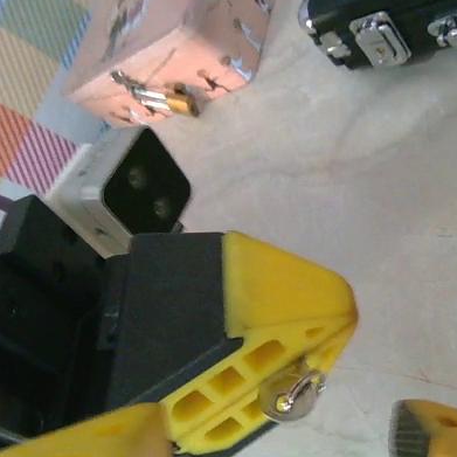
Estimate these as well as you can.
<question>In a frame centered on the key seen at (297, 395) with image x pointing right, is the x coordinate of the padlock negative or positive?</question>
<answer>negative</answer>
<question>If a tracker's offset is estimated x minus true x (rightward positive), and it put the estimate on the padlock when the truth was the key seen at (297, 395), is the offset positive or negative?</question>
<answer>negative</answer>
